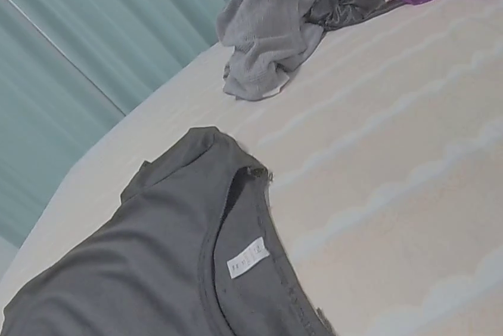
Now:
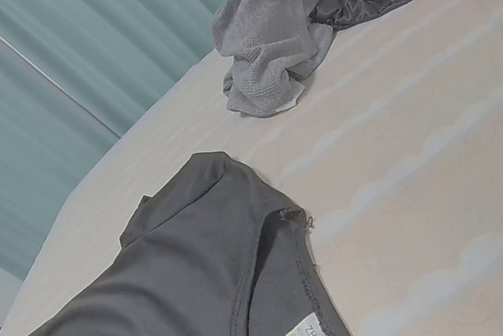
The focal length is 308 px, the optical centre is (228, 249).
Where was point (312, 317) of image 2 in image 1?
[259, 240]
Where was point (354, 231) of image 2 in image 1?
[299, 183]
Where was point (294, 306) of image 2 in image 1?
[248, 234]
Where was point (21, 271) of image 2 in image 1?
[18, 238]
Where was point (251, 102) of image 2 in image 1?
[242, 88]
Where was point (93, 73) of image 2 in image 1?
[105, 51]
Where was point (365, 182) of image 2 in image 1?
[315, 149]
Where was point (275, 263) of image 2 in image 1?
[240, 206]
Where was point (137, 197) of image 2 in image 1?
[139, 162]
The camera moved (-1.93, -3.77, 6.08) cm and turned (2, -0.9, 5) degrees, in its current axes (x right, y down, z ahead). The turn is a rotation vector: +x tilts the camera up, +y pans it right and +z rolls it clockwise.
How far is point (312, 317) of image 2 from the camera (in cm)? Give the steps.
Match in image 1: (259, 240)
Lens distortion: small
Corrected for the turn = (259, 240) rotated by (-2, 0.9, -5) degrees = (263, 248)
Disparity in y = 248 − 317 = -69 px
Pixels from centre = 248 − 249 = -1 px
Depth = (focal length × move down − pixels from centre × move ahead) / disparity = (308 × (-3.77) − (-1) × 6.08) / (-69) = (-1161.16 − (-6.08)) / (-69) = -1155.08 / (-69) = 16.7 cm
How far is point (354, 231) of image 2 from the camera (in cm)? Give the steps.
Match in image 1: (299, 183)
Lens distortion: too large to triangulate
Depth ≈ 17.4 cm
